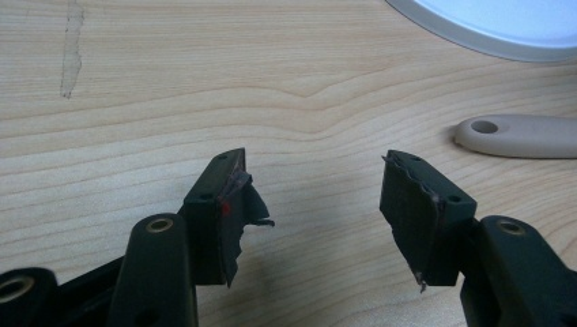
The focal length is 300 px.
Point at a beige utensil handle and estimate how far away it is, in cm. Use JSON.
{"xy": [508, 135], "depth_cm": 15.0}
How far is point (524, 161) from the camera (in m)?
0.163
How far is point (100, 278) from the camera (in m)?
0.064
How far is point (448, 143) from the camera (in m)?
0.163
